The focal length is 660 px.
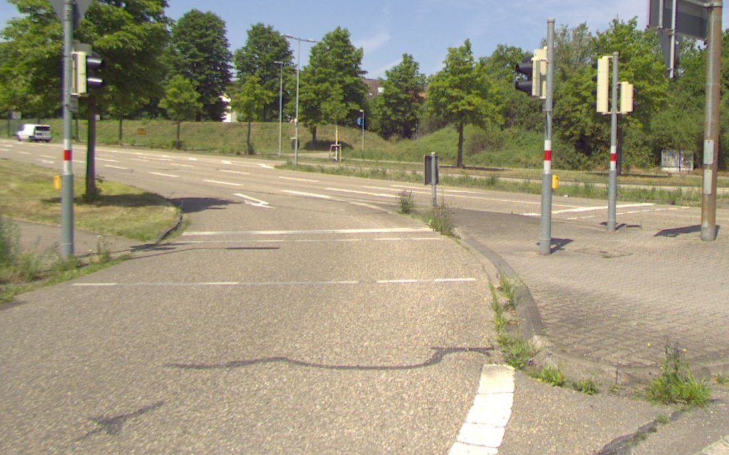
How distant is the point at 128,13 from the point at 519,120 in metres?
39.8

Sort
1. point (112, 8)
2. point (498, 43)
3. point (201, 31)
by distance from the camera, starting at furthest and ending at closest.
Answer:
point (201, 31) > point (498, 43) > point (112, 8)

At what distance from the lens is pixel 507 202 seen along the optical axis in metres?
20.2

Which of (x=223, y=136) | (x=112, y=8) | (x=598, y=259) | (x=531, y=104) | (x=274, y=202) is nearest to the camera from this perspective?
(x=598, y=259)

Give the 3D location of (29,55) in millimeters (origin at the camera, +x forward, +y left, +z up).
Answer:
(15616, 7650, 3813)

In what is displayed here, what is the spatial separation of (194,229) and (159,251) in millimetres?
3244

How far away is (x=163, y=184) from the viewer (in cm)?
2694

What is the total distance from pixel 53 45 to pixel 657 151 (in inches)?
1577

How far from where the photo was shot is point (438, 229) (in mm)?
13177

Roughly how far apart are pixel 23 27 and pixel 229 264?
11.7 m

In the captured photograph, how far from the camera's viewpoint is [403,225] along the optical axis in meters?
14.5

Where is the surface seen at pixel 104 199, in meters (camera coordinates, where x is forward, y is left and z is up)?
(18.78, 7.04, 0.76)

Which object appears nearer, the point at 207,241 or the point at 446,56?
the point at 207,241

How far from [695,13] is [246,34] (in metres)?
68.5

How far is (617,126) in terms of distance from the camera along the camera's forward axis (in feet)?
149

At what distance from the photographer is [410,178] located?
96.8 feet

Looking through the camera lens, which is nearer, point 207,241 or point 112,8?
point 207,241

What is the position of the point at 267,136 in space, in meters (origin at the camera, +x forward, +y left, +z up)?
(68.49, 9.83, 8.99)

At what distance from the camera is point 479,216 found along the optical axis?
15218 mm

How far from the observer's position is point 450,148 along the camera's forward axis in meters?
50.0

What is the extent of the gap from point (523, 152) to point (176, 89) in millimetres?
31648

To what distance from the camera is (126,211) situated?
16075 millimetres

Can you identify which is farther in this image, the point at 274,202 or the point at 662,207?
the point at 274,202
